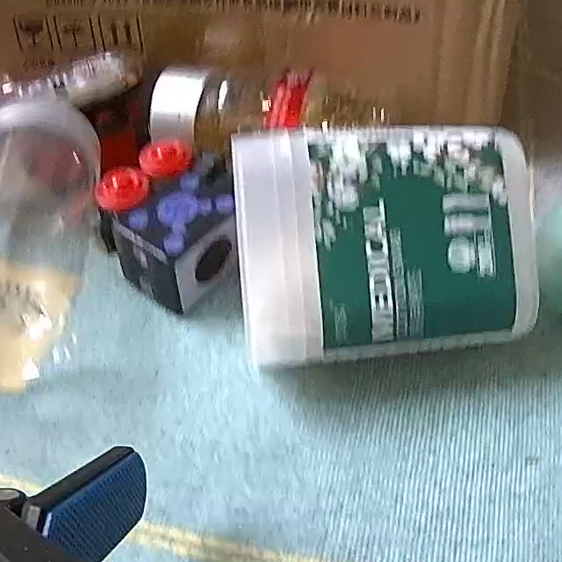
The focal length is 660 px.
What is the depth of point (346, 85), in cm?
25.5
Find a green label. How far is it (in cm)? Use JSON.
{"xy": [408, 212], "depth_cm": 17.4}
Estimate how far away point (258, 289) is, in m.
0.169
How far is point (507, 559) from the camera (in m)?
0.162
